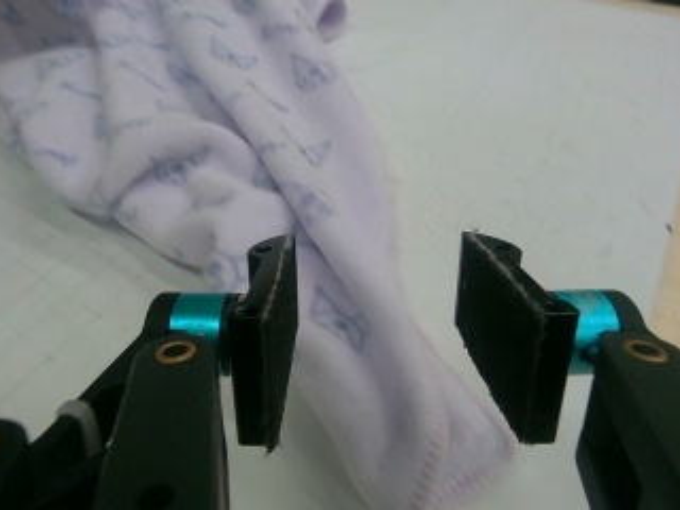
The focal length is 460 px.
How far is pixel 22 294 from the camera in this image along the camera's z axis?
0.669ft

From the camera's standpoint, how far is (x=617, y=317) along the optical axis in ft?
0.256

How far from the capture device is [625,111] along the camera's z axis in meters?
0.283

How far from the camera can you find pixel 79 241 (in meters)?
0.225

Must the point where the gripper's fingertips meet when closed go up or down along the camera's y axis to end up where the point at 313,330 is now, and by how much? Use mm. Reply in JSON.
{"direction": "down", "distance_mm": 22}

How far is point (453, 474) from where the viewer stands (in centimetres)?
14.8

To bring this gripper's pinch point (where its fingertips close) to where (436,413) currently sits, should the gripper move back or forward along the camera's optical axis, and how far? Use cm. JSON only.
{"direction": "forward", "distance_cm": 3.3}

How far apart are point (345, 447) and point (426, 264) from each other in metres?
0.089

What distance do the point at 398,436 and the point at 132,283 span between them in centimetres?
13.4

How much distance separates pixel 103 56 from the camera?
0.253 metres

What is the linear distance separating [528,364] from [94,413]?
0.067 meters

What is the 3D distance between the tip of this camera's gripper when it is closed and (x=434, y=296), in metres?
0.091

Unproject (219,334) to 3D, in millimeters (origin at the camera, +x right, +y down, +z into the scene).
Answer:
(-20, 13, 75)

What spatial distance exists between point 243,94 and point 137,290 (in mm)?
106

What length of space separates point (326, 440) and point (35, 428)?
0.346 feet

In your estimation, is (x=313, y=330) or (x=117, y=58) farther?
(x=117, y=58)

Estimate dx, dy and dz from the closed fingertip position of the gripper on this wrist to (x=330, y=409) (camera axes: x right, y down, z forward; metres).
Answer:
(-0.010, 0.046, 0.045)

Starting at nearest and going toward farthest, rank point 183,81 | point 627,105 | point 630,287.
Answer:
point 630,287, point 183,81, point 627,105

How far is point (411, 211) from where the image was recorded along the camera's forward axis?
0.756 ft

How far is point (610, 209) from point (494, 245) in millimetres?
166

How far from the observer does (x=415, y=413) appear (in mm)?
147

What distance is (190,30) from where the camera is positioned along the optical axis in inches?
9.76

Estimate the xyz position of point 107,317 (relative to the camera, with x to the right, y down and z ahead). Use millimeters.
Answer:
(-99, 27, 194)

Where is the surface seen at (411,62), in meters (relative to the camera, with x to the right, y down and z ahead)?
(0.051, -0.137, 0.329)

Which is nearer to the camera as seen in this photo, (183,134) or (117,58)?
(183,134)

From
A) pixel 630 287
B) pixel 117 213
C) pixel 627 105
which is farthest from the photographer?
pixel 627 105

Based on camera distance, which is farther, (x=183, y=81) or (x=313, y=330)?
(x=183, y=81)
